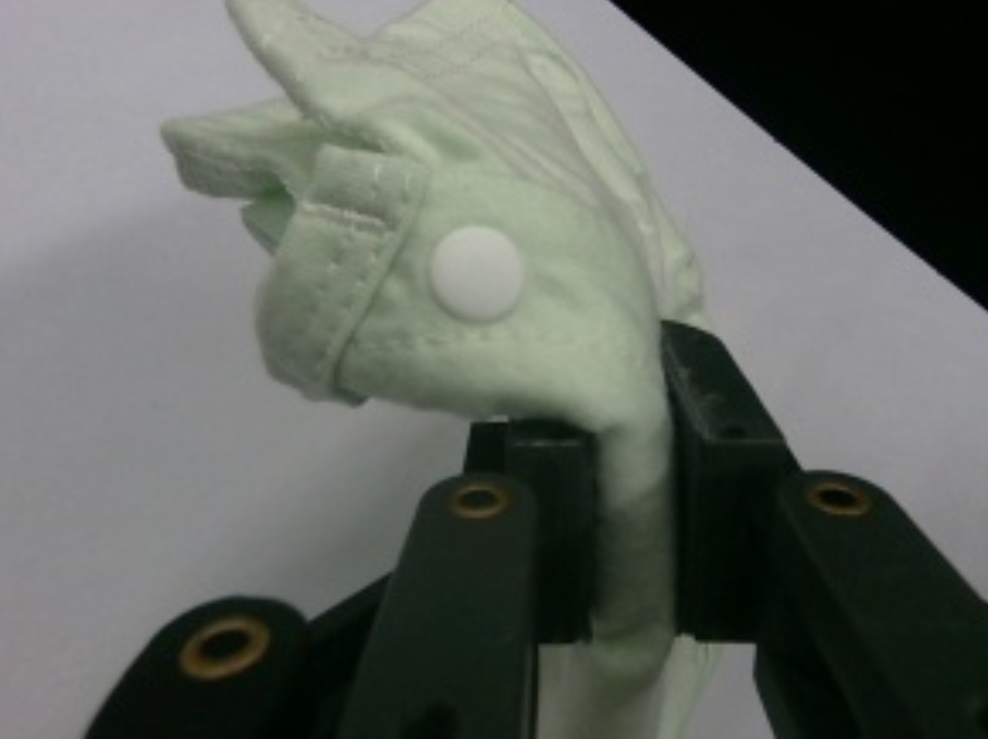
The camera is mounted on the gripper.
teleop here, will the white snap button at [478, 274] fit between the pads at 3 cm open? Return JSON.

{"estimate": true}

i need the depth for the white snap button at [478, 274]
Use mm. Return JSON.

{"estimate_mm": 80}

